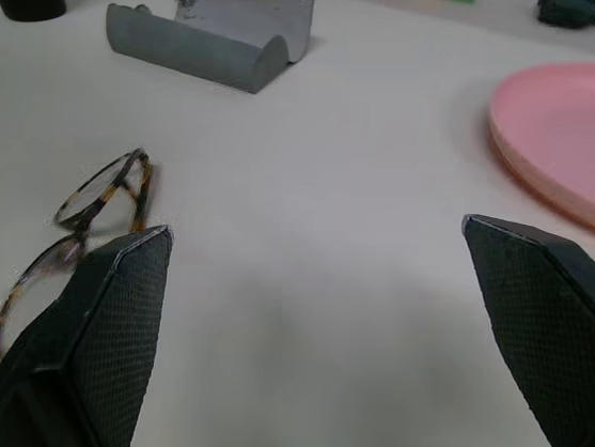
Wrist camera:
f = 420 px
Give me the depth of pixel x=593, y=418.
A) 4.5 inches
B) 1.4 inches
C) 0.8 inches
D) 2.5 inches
D
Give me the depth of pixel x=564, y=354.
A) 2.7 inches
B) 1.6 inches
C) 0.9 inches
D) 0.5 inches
A
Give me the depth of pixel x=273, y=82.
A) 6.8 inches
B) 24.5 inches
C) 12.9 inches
C
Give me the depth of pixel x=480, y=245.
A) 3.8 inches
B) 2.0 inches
A
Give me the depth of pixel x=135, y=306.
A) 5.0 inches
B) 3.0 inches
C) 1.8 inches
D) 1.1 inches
B
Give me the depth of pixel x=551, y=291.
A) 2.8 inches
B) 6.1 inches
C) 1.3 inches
A
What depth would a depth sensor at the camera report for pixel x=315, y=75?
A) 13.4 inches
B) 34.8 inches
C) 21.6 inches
A
